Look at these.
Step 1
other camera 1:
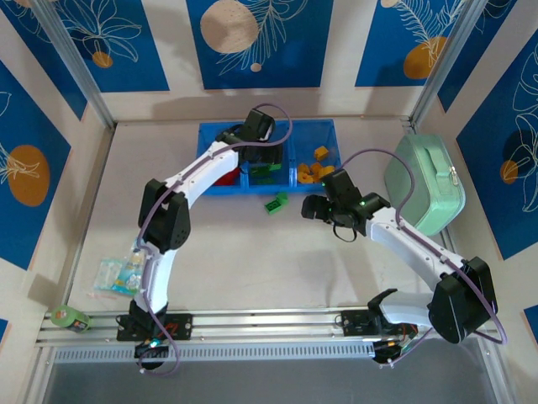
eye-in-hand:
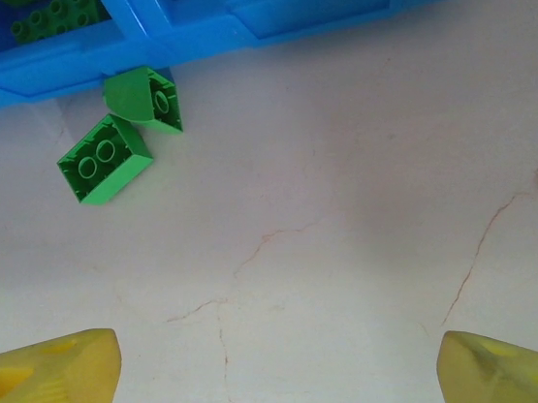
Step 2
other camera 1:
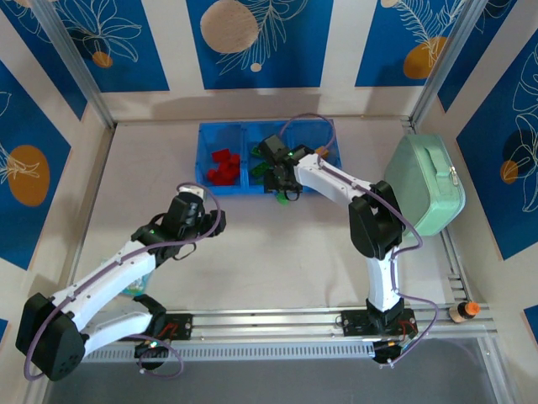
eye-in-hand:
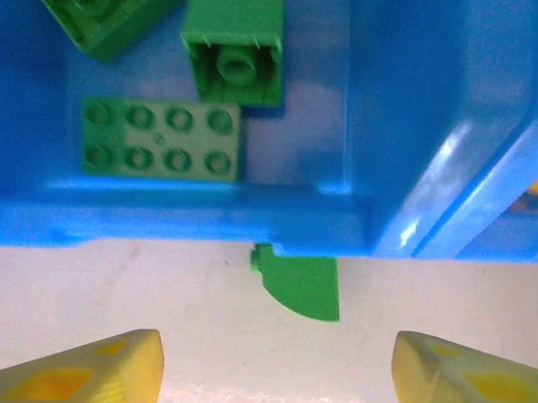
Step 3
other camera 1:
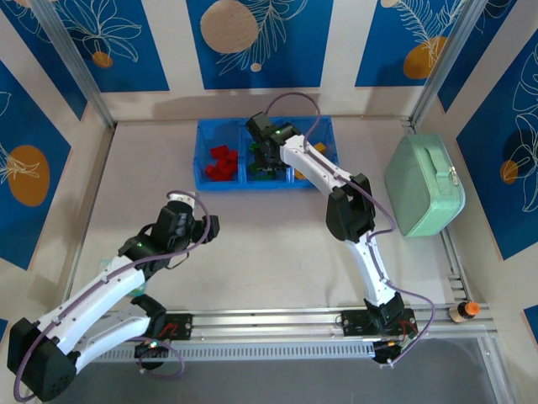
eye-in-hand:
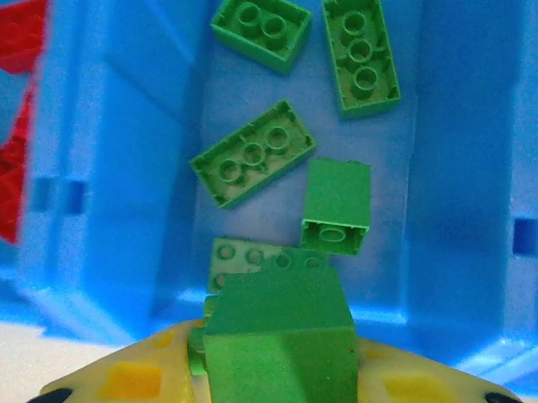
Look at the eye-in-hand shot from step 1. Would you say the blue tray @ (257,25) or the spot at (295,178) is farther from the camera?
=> spot at (295,178)
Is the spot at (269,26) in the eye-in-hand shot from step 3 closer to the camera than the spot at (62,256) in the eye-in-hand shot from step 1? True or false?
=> true
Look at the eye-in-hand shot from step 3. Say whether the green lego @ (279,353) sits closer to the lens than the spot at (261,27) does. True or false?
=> true
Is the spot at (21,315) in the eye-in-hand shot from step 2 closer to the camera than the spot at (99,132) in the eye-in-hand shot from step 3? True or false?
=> false
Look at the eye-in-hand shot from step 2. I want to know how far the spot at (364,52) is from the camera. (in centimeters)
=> 13.5
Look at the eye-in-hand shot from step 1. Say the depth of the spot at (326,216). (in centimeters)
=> 20.7
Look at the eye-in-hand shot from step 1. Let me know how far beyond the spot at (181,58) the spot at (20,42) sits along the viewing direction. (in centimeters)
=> 4.4
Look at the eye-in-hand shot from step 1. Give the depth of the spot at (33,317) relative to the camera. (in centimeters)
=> 26.3
